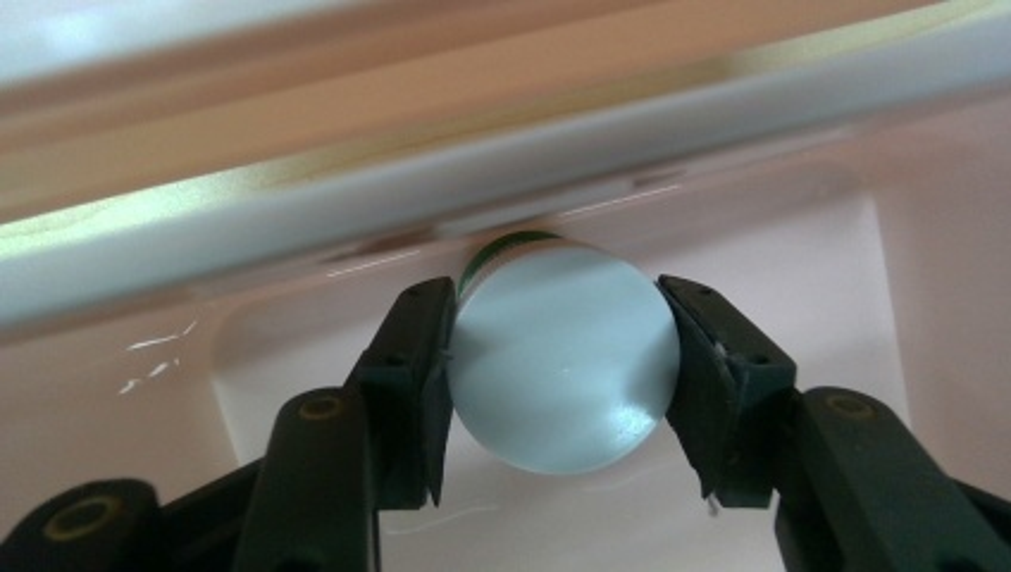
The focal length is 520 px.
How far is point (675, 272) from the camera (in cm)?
15.4
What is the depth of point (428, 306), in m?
0.093
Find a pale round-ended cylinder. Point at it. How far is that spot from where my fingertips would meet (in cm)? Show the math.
Where the fingertips would meet: pixel (549, 320), depth ~ 11.4 cm
Pale round-ended cylinder: pixel (561, 358), depth ~ 8.8 cm
Ahead = object depth - fingertip depth = 8.8 - 11.4 = -2.6 cm
Right of the fingertips ~ 0.0 cm
Down from the fingertips ~ 0.5 cm
Distance = sqrt(ahead**2 + right**2 + down**2) = sqrt((-2.6)**2 + 0.0**2 + 0.5**2) = 2.6 cm
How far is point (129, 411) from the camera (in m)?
0.147
